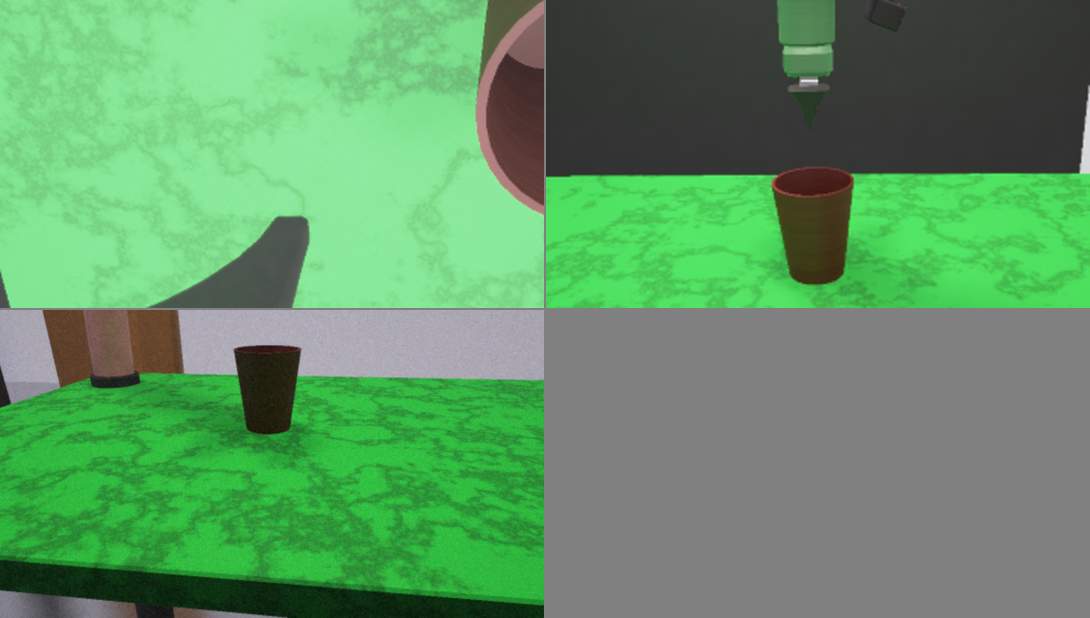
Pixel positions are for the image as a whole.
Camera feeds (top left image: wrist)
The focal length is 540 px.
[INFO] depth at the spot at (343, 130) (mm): 267
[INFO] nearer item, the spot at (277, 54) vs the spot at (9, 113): spot at (277, 54)
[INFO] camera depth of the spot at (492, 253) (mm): 283
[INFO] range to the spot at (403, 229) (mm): 289
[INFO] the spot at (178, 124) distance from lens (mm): 289
